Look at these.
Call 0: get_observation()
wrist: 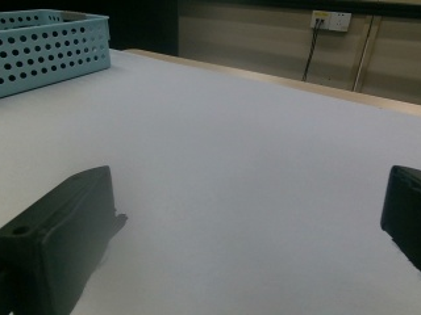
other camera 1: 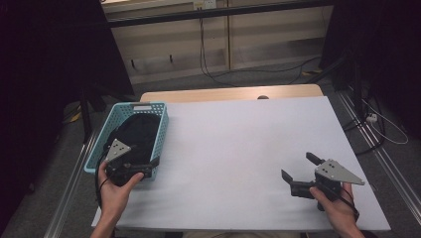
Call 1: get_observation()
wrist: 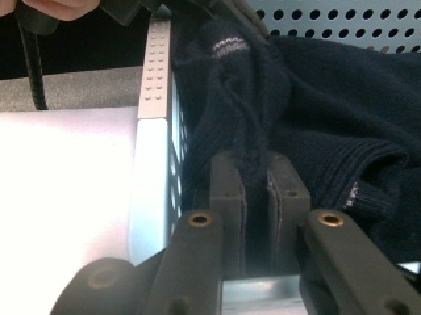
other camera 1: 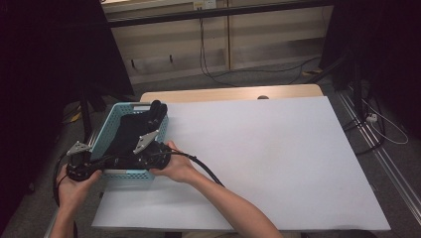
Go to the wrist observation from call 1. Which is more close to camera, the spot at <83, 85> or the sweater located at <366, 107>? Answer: the sweater located at <366, 107>
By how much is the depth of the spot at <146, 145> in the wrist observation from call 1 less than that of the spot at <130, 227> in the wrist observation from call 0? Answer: 4.5 inches
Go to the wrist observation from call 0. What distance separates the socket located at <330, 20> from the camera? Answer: around 51.4 inches
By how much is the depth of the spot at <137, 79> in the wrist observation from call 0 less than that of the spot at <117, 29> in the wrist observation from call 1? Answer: 22.1 inches
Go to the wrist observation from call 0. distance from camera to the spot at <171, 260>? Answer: around 7.0 inches
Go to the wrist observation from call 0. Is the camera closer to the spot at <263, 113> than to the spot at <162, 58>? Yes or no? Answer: yes
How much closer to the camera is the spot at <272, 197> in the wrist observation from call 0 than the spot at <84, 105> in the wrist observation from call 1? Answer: 39.9 inches
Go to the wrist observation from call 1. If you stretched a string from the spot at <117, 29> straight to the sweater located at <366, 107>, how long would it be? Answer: around 41.1 inches
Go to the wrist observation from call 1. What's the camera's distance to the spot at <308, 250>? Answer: around 2.9 inches
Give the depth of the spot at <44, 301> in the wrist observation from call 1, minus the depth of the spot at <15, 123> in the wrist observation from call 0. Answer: -7.6 inches
